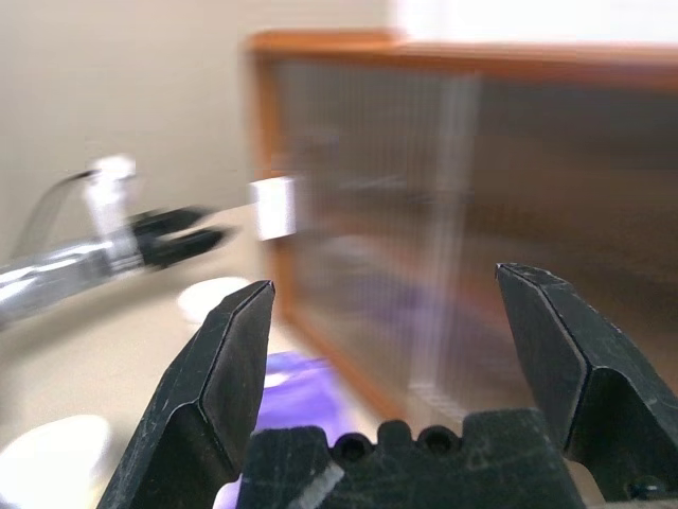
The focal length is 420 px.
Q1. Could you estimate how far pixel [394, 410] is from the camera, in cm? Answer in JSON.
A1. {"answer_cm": 31.6}

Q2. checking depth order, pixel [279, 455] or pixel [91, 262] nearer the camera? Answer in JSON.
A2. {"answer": "pixel [279, 455]"}

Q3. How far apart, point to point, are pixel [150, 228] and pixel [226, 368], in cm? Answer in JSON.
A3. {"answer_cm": 38.7}

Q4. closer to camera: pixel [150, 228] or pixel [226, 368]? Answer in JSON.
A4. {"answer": "pixel [226, 368]"}

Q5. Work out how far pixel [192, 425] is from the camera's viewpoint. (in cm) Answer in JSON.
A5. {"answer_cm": 6.5}

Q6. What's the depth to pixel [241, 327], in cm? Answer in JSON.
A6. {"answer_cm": 8.4}

